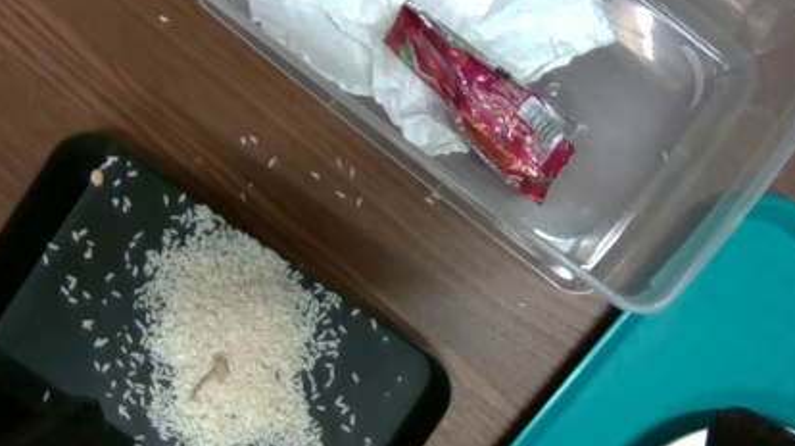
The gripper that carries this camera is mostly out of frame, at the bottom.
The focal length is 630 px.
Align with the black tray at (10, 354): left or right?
Left, judging by the image.
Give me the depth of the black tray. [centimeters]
The camera is 39.2 centimetres from the black tray.
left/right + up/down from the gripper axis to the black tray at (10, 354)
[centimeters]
Go 25.6 centimetres to the left and 18.1 centimetres down.
